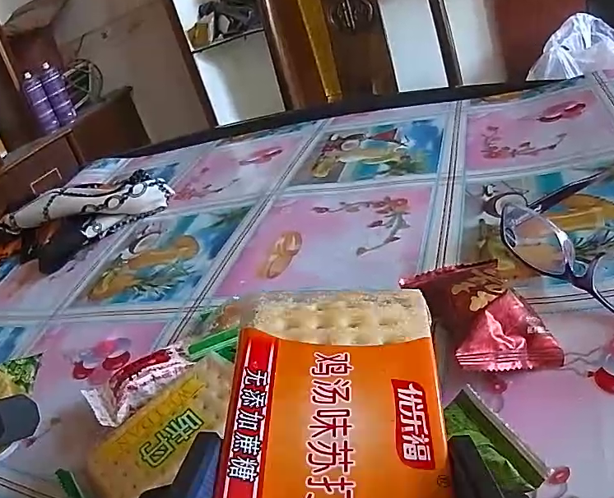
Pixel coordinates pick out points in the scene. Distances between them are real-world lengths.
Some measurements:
Measure the spot at pixel (354, 153) to the spot at pixel (611, 49), straight line. Roughly is fine.
Answer:
42 in.
In terms of distance to the camera, which is greater: the spot at pixel (40, 91) or the spot at pixel (406, 245)?
Answer:
The spot at pixel (40, 91).
Assess if the spot at pixel (558, 460) is at a larger distance from the camera than the spot at pixel (21, 307).
Answer:
No.
